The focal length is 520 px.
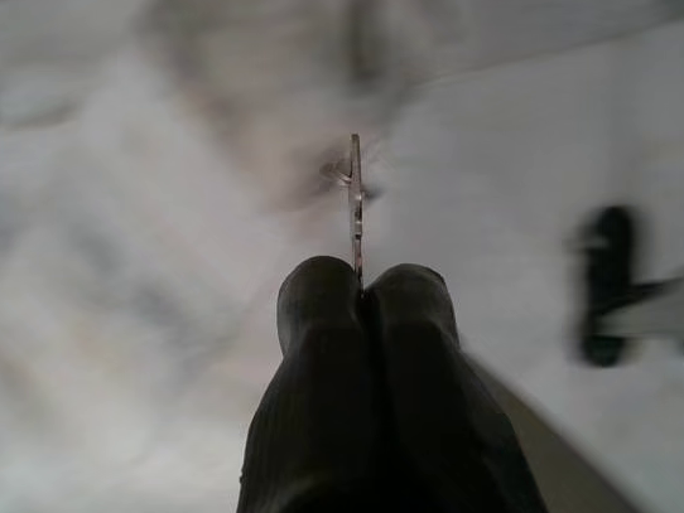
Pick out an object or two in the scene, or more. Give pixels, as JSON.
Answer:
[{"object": "thin metal key", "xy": [355, 203]}]

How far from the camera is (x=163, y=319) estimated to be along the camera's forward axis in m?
0.626

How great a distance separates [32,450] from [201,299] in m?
0.364

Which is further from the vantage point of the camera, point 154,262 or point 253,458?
point 154,262

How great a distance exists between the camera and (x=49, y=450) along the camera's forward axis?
2.289 ft

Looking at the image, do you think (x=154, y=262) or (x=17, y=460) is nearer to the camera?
(x=154, y=262)

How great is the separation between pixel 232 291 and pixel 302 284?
0.547 meters

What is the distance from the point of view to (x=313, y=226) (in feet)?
2.024

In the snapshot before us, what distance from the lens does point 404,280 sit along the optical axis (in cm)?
8.8

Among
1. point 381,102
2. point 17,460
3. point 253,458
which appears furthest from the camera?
point 17,460

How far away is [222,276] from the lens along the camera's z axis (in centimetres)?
61.9

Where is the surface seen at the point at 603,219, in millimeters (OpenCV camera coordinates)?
(318, -44, 635)

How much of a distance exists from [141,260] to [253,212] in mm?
150

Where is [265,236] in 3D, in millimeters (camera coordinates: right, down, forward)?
(-92, -24, 617)

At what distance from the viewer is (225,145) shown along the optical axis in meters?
0.612

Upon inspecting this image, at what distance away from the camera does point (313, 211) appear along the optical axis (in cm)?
61.5

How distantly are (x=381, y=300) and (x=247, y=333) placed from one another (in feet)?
1.841

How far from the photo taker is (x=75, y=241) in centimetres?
62.1
